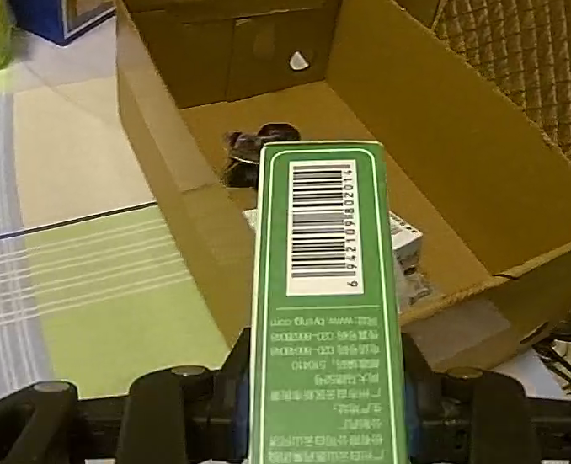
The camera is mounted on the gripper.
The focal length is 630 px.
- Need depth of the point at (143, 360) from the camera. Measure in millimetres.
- 395mm
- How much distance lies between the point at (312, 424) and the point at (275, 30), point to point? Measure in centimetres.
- 48.3cm
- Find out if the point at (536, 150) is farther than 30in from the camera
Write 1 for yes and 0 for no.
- 0
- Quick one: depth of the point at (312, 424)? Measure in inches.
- 4.5in
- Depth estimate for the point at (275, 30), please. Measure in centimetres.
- 54.5cm
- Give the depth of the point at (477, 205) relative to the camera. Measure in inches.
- 18.6in
